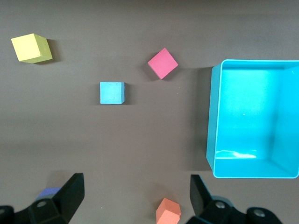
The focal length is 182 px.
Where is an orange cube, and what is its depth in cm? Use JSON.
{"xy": [168, 211], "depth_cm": 57.3}
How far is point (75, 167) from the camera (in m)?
0.608
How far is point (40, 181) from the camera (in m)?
0.616
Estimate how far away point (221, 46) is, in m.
0.539
